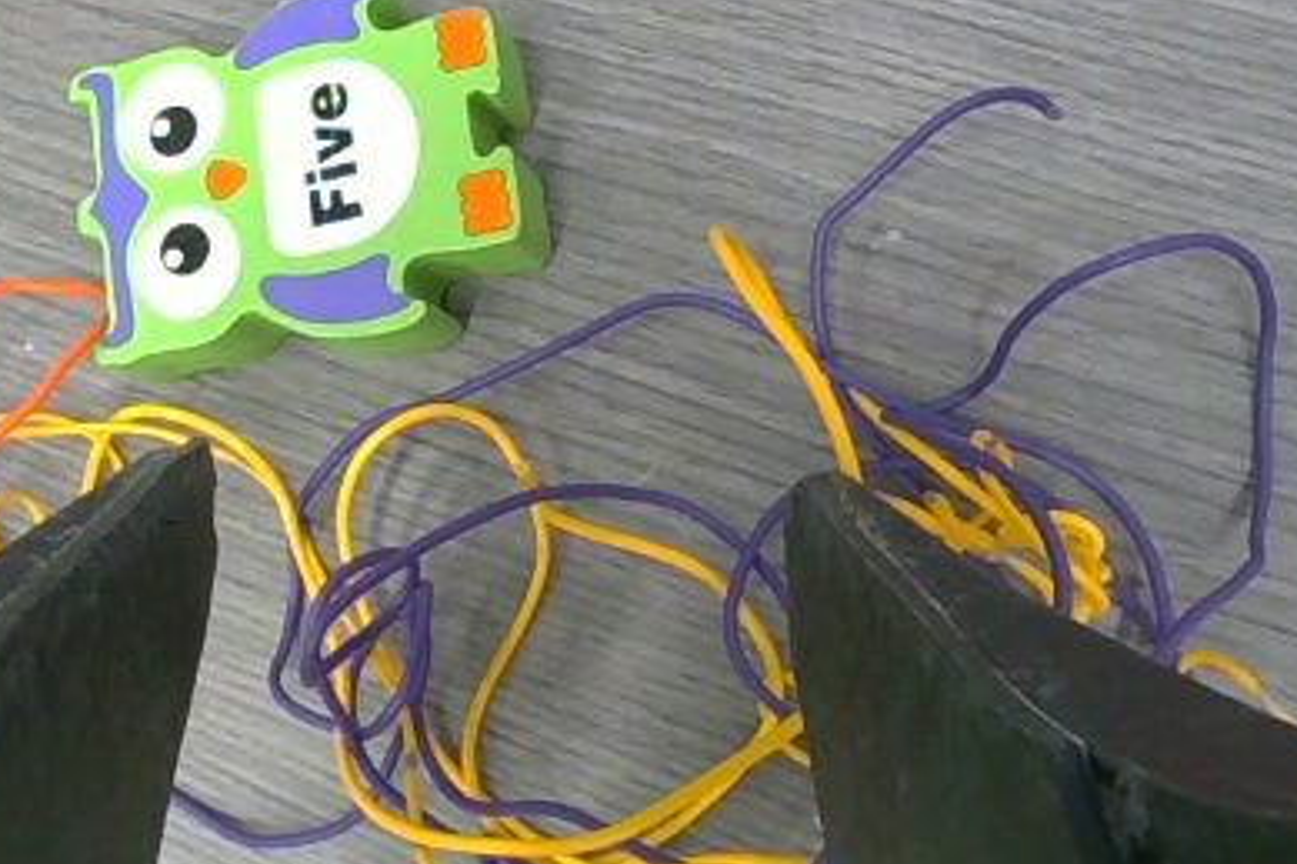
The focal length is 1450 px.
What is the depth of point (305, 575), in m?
0.214
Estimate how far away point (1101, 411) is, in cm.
19.6
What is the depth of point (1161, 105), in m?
0.200
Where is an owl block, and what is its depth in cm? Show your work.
Location: (311, 188)
Edges: (81, 211), (509, 146)
Apparent size = √((509 − 81)² + (211 − 146)²) = 433 px
Actual size ≈ 6.7 cm
Depth = focal length × actual size ÷ apparent size = 1450 × 6.7 ÷ 433 = 22.4 cm
